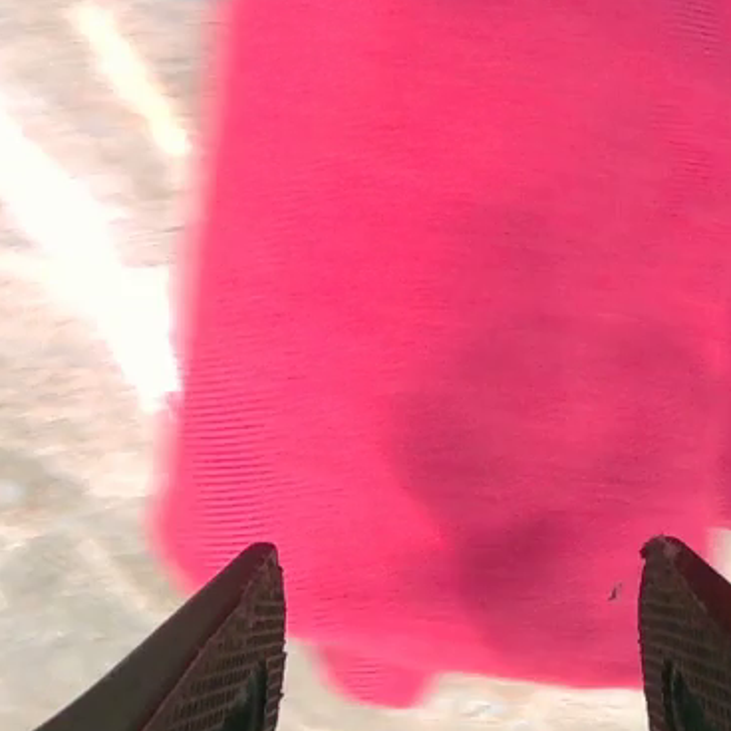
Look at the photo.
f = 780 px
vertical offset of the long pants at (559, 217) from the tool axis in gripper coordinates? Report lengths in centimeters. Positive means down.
-3.2
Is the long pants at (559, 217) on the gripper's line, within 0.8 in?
no
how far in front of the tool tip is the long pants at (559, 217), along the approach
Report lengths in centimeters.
4.2
